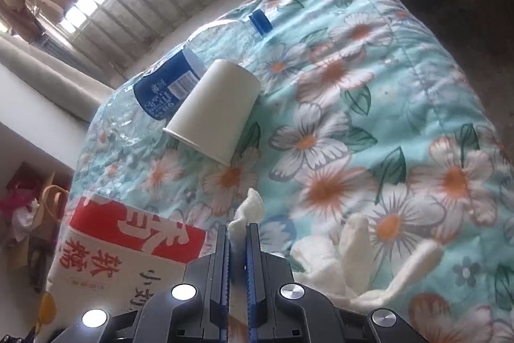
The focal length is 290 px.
| the white paper cup at (211, 118) width (real) | 5.6 cm |
| nearer to lens (the white paper cup at (211, 118) / the floral quilt at (366, 118)) | the floral quilt |
